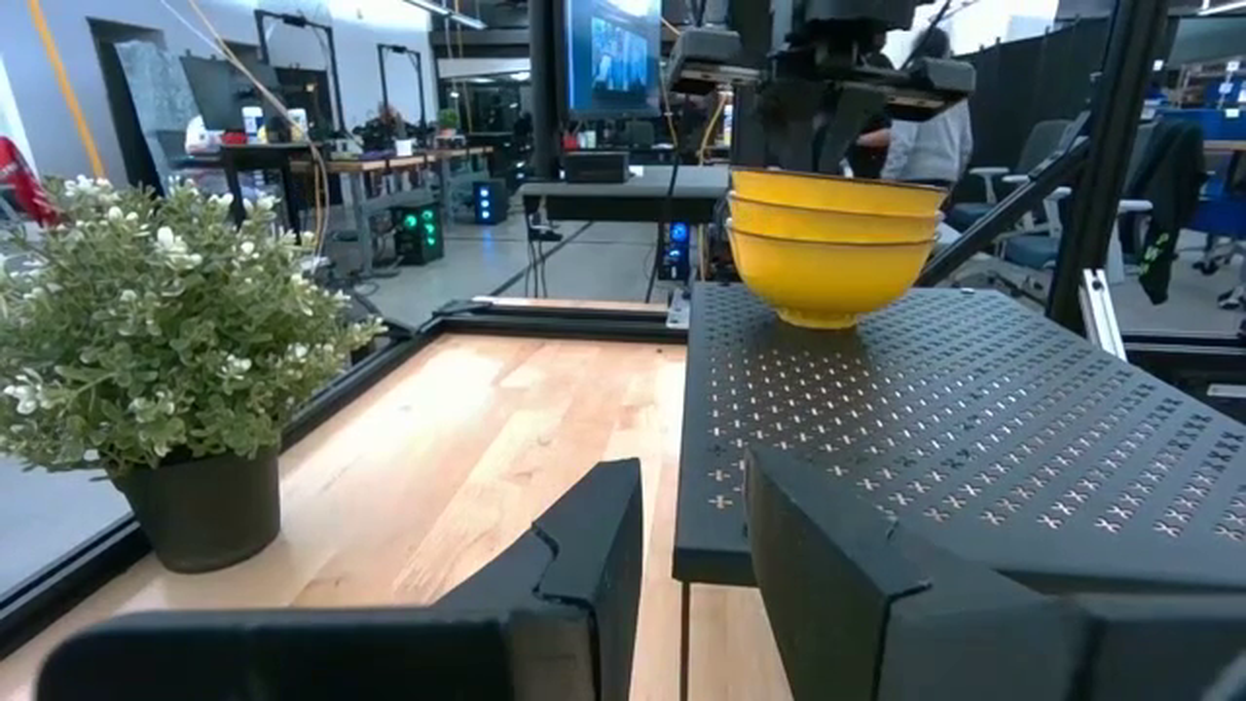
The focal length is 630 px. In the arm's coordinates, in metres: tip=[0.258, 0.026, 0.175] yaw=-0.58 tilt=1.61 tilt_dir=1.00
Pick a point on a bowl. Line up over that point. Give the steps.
Bowl: pixel (768, 221)
Spot straight below the gripper: below the image
Error right in the image ~ 0.060 m
Error up in the image ~ 0.235 m
Image right, in the arm's axes = (cos(yaw), sin(yaw)) = (cos(-0.58), sin(-0.58)) = (0.836, -0.548)
Image up, in the arm's axes = (-sin(yaw), cos(yaw)) = (0.548, 0.836)
Move = error right * image right + error up * image up = 0.060 * (0.836, -0.548) + 0.235 * (0.548, 0.836) = (0.179, 0.164) m
New position = tip + move = (0.258, 0.026) + (0.179, 0.164) = (0.437, 0.190) m
Length of the move = sqrt(0.179**2 + 0.164**2) = 0.243 m
Lined up already (within 0.02 m)? 0.243 >= 0.02, so no
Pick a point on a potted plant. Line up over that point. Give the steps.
Potted plant: pixel (176, 339)
Spot straight below the gripper: below the image
Error right in the image ~ -0.222 m
Error up in the image ~ 0.178 m
Image right, in the arm's axes = (cos(yaw), sin(yaw)) = (cos(-0.58), sin(-0.58)) = (0.836, -0.548)
Image up, in the arm's axes = (-sin(yaw), cos(yaw)) = (0.548, 0.836)
Move = error right * image right + error up * image up = -0.222 * (0.836, -0.548) + 0.178 * (0.548, 0.836) = (-0.088, 0.270) m
New position = tip + move = (0.258, 0.026) + (-0.088, 0.270) = (0.170, 0.296) m
Length of the move = sqrt((-0.088)**2 + 0.270**2) = 0.284 m
Lined up already (within 0.02 m)? 0.284 >= 0.02, so no
